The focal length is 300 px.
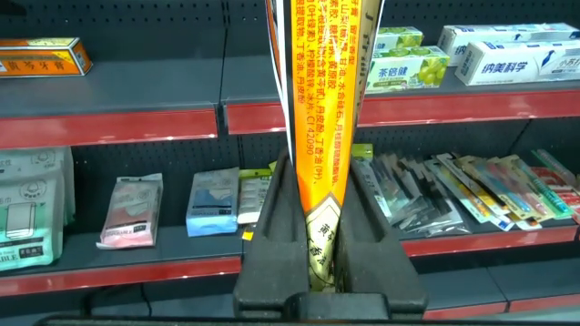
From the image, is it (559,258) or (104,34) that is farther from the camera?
(559,258)

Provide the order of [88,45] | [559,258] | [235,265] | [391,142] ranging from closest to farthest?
[88,45], [235,265], [391,142], [559,258]

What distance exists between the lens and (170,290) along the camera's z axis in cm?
102.2

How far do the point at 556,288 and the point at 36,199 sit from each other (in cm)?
158.4

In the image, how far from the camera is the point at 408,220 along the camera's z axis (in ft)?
2.427

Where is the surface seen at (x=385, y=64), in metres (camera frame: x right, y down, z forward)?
(0.127, -0.132, 0.408)

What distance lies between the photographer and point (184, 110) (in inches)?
15.76

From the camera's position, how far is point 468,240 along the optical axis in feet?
2.476

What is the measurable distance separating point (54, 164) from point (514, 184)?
1214 millimetres

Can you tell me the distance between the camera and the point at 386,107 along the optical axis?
1.419ft

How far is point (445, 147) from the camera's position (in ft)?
3.109

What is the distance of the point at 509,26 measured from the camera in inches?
19.84

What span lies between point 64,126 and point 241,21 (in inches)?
15.50

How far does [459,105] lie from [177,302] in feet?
3.299

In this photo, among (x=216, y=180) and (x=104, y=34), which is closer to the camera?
(x=104, y=34)

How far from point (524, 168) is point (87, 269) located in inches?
47.32

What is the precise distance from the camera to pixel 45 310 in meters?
0.980

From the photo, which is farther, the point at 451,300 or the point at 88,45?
the point at 451,300

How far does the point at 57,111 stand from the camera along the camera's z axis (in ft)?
1.275

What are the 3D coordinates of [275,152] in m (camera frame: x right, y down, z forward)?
(-0.048, -0.028, 0.893)

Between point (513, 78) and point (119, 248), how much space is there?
2.780ft

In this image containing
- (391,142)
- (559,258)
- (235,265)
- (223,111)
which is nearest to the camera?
(223,111)

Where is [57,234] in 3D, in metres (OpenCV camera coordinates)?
(-0.540, 0.166, 0.688)
